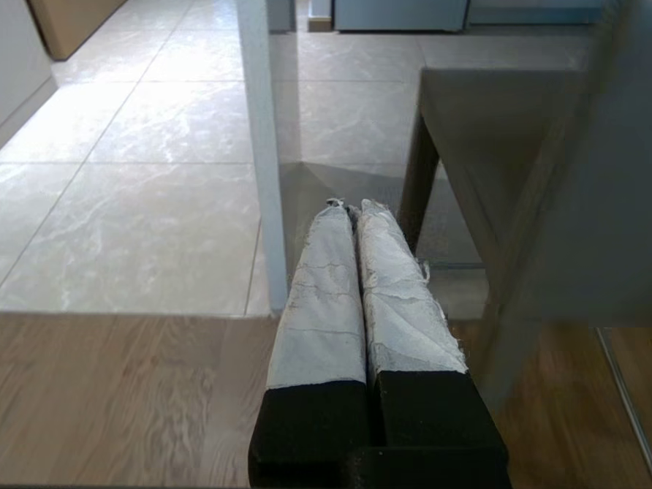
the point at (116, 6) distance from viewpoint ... 2.6 m
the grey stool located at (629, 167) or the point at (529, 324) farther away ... the point at (529, 324)
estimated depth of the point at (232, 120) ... 1.7 m
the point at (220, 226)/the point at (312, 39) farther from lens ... the point at (312, 39)
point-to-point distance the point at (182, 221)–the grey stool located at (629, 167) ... 1.2 m
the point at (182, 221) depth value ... 1.3 m
